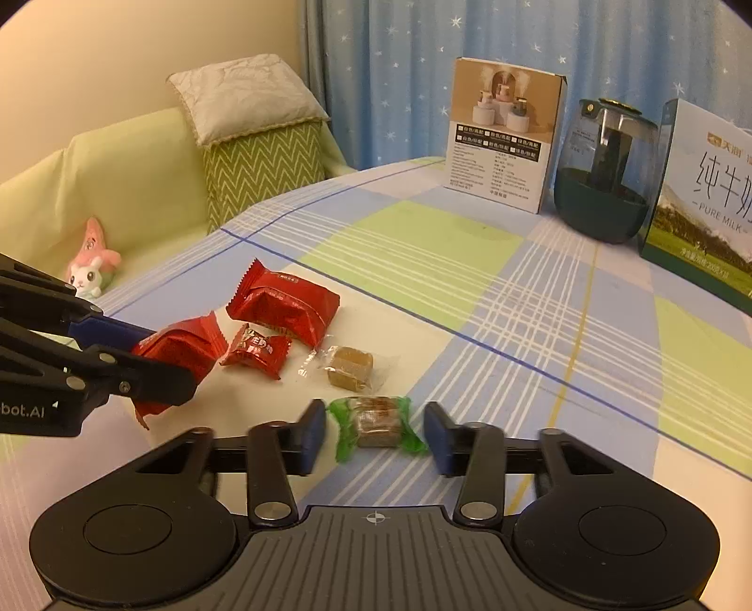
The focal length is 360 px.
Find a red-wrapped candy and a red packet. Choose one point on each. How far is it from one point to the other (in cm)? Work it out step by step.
Red-wrapped candy: pixel (257, 351), depth ≈ 18.9 cm
Red packet: pixel (293, 304), depth ≈ 20.0 cm
Difference across the image ≈ 3.2 cm
Depth difference = 20.0 - 18.9 = 1.1 cm
Distance = √(difference across the image² + depth difference²) = √(3.2² + 1.1²) = 3.4 cm
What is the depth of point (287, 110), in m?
0.923
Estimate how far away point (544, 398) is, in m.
0.178
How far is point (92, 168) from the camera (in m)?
0.758
